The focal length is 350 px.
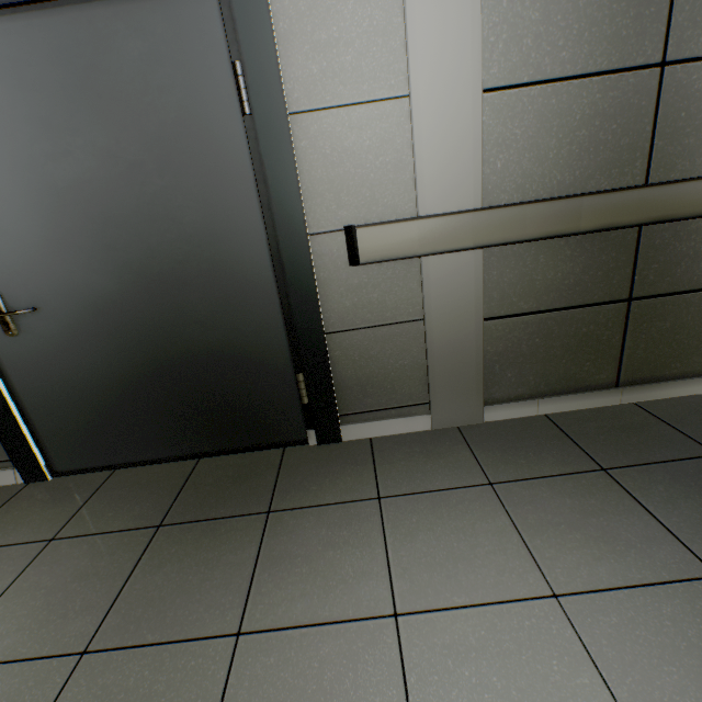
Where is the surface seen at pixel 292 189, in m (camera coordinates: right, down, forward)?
(-0.26, -0.72, 1.55)

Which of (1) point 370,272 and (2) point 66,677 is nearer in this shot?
(2) point 66,677

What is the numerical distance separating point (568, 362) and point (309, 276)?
147 cm

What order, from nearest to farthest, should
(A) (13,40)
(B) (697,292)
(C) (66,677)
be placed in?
(C) (66,677)
(A) (13,40)
(B) (697,292)

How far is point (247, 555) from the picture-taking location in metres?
1.38

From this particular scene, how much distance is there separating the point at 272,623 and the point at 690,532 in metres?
1.46

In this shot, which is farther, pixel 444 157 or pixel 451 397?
pixel 451 397

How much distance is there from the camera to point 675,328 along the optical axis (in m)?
1.87

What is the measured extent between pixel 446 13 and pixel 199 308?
63.7 inches

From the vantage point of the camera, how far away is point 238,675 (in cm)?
101

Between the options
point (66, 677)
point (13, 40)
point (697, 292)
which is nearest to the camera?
point (66, 677)

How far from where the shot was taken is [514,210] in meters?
1.59

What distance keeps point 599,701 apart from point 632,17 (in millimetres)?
2322

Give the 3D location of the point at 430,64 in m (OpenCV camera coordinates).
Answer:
(0.32, -1.16, 1.42)

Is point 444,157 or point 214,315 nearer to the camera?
point 444,157

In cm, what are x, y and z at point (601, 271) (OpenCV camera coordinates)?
(125, -40, 175)

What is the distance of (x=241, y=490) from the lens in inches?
68.4

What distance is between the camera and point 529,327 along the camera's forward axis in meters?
1.84

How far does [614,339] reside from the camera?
188cm

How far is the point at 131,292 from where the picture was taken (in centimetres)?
170

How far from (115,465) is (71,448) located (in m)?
0.25

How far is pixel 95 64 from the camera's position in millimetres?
1391

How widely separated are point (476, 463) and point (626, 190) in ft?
4.65
